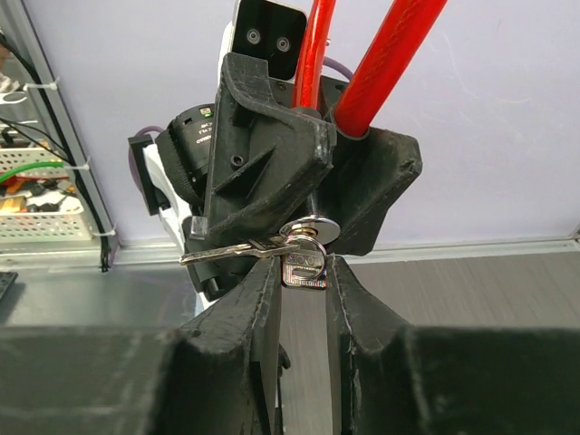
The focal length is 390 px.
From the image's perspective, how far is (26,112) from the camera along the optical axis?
0.553 m

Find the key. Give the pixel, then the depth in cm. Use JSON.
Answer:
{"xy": [304, 269], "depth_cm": 14.6}

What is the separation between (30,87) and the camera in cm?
53.4

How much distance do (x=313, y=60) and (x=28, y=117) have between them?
520mm

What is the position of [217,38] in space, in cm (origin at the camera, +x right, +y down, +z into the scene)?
(-9.7, -24.2, 53.4)

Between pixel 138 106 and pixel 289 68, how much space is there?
42.5 cm

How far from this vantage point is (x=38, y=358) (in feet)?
0.112

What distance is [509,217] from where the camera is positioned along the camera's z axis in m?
0.819

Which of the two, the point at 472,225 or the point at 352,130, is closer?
the point at 352,130

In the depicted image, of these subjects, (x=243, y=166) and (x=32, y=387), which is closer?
(x=32, y=387)

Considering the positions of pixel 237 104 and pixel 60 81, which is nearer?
pixel 237 104

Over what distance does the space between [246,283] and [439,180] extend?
69.5 centimetres

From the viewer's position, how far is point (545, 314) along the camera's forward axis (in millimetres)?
669

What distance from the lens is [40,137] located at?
574 mm

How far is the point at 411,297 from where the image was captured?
69.5cm

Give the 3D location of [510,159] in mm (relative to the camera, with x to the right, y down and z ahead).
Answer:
(416, -109, 712)

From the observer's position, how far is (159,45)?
21.08 inches

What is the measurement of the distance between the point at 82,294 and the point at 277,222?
66.1 cm
